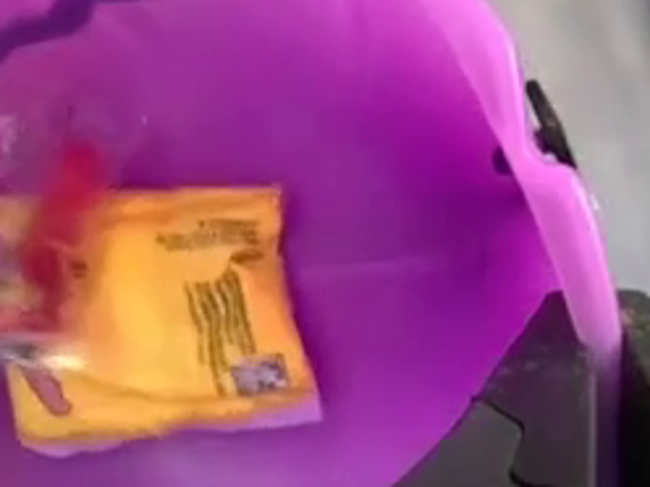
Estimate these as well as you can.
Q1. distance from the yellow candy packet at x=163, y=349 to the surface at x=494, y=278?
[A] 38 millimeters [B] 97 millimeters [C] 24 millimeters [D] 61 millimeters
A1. [D] 61 millimeters

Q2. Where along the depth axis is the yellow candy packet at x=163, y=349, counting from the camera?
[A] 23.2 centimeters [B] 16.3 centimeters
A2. [B] 16.3 centimeters

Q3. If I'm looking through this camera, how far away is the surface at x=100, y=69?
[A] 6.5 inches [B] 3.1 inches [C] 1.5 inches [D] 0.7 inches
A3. [A] 6.5 inches

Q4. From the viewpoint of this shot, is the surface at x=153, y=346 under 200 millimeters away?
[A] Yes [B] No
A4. [A] Yes

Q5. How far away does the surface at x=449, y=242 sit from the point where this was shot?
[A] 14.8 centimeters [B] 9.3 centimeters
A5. [A] 14.8 centimeters

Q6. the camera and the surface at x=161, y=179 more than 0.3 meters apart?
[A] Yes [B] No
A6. [B] No

